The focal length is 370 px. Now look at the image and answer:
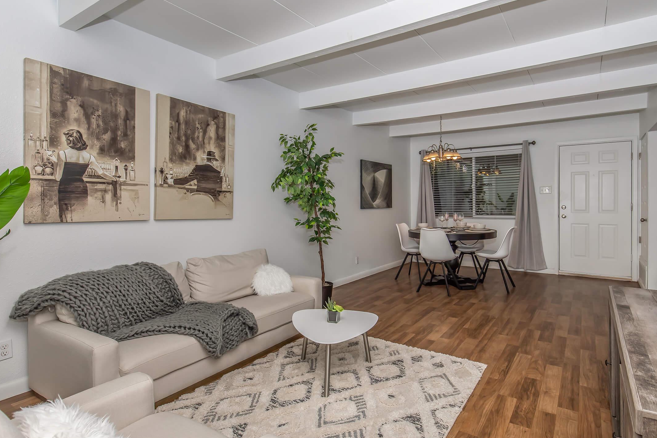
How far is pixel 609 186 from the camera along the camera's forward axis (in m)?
5.26

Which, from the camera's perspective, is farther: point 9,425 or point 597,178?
point 597,178

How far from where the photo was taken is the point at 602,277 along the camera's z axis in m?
5.35

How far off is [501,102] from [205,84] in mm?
3270

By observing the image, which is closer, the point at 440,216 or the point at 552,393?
the point at 552,393

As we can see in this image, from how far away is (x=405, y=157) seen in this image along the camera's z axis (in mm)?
6827

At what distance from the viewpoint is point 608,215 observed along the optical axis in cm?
528

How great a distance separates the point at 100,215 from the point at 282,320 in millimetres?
1488

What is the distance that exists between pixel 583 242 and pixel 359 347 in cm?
455

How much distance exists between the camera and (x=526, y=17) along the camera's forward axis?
2.62 m

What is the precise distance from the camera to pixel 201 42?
9.92 ft

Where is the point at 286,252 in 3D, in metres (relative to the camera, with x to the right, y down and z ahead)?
(-0.47, 0.39, 4.17)

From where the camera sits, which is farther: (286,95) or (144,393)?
(286,95)

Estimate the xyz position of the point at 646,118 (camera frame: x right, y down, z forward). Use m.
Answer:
(3.86, -1.22, 4.38)

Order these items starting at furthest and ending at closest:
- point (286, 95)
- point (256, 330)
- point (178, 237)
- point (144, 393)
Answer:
point (286, 95)
point (178, 237)
point (256, 330)
point (144, 393)

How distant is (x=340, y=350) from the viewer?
2.81 m

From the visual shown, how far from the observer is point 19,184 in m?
1.62

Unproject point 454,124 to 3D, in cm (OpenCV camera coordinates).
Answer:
(198, -148, 570)

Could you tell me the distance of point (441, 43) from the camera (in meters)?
3.03

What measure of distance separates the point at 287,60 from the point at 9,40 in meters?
1.73

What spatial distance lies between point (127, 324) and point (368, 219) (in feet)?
12.9

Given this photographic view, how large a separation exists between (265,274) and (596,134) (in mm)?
5247

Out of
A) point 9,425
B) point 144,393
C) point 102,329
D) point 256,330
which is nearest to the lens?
point 9,425
